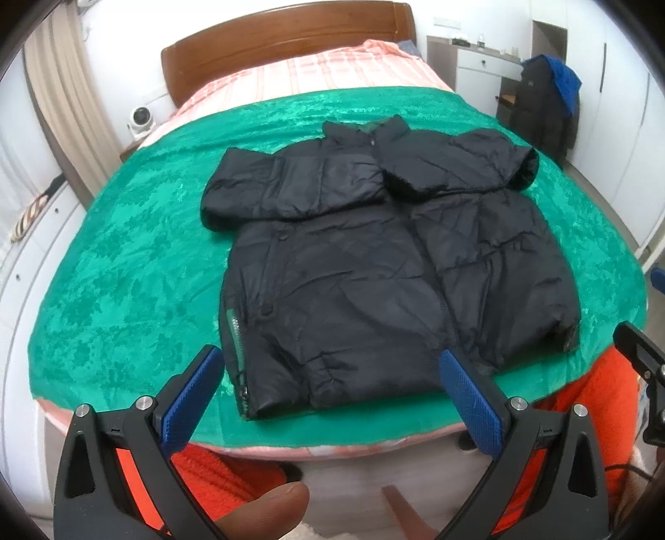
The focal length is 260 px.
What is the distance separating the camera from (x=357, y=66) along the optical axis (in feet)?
3.81

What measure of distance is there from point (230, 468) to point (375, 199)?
481mm

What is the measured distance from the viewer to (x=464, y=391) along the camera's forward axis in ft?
0.28

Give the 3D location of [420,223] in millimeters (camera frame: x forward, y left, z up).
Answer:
(326, -120, 73)

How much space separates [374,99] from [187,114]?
114.7 centimetres

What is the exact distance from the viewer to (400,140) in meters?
0.50

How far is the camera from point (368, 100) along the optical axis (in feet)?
2.66

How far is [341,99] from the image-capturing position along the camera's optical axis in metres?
0.84

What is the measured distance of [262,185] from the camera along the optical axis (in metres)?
0.40

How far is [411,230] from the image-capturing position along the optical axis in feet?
1.08

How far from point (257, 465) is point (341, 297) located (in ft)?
1.34

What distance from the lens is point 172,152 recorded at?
699 millimetres

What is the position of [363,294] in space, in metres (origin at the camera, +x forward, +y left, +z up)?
(0.264, -0.034, -0.017)

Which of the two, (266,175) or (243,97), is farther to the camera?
(243,97)

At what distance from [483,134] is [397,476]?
34.37 inches

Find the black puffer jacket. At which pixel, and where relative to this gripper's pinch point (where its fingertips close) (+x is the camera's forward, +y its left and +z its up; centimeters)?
[374, 266], offset (16.1, -5.1, 4.8)

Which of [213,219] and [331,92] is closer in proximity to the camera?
[213,219]

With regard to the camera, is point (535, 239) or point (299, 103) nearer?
point (535, 239)
